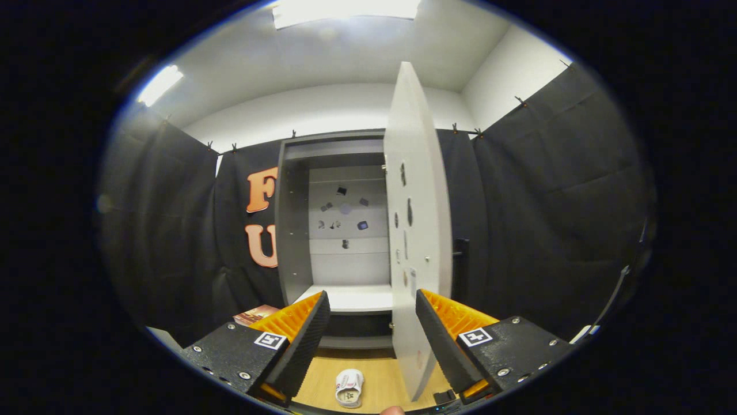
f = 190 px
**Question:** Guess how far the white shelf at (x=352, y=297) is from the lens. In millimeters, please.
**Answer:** About 624 millimeters.

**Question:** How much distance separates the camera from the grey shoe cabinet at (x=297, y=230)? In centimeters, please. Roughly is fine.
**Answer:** About 68 centimeters.

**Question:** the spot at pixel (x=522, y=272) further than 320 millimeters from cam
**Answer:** Yes.

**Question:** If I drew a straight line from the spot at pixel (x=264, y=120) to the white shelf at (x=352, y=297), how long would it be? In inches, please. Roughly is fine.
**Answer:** About 79 inches.

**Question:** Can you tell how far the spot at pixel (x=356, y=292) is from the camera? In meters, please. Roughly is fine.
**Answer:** About 0.68 meters.

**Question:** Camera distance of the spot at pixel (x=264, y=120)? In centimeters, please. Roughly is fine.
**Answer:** About 148 centimeters.

